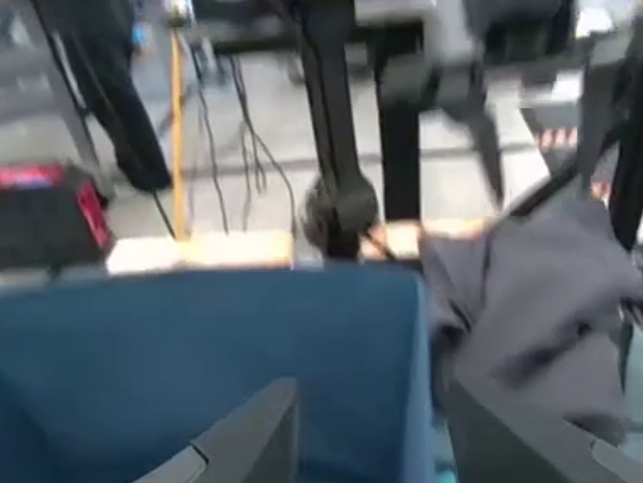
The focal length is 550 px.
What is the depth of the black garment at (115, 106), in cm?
248.2
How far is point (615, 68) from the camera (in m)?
0.314
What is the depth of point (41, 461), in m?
0.515
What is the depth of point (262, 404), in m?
0.091
